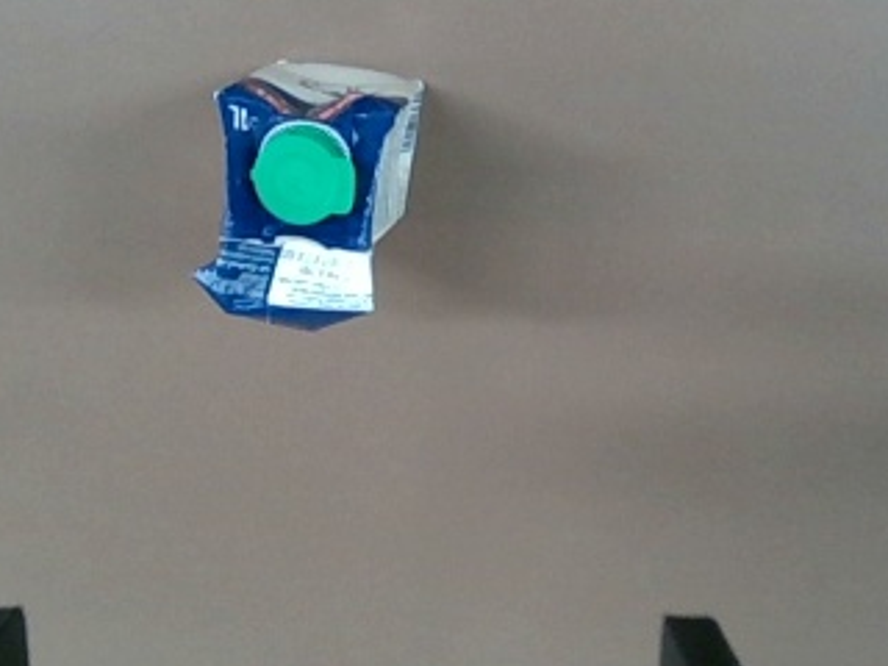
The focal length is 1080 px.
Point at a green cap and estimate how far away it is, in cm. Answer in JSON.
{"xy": [303, 176], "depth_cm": 35.7}
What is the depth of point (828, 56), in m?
0.533
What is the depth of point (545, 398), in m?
0.573
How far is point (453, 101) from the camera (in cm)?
54.2
